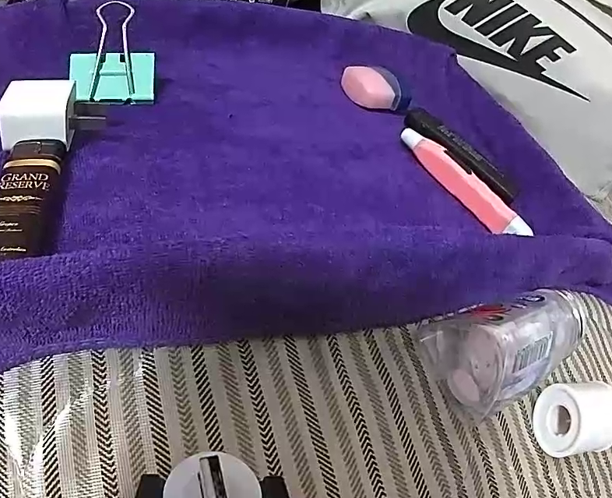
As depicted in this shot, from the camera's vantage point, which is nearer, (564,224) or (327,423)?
(327,423)

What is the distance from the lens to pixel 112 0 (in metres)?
0.239

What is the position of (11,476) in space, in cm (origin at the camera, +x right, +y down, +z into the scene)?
(-7.8, 5.8, 9.9)

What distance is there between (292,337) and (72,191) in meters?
0.100

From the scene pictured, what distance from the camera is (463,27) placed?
12.90 inches

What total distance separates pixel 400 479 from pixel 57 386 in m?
0.111

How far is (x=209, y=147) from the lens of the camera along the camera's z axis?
8.26 inches

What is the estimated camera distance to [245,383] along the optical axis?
0.469 feet

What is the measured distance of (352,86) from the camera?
0.283 meters

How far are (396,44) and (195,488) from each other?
325 millimetres

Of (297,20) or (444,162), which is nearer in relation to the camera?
(444,162)

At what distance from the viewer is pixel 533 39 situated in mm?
310

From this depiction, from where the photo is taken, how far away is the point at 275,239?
134mm

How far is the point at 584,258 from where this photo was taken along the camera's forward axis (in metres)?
0.211

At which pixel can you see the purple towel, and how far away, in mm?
[218, 195], 190 mm

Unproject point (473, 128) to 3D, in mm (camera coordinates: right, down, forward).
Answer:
(115, -86, 307)

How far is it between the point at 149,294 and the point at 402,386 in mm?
94

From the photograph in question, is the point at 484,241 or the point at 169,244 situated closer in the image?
the point at 169,244
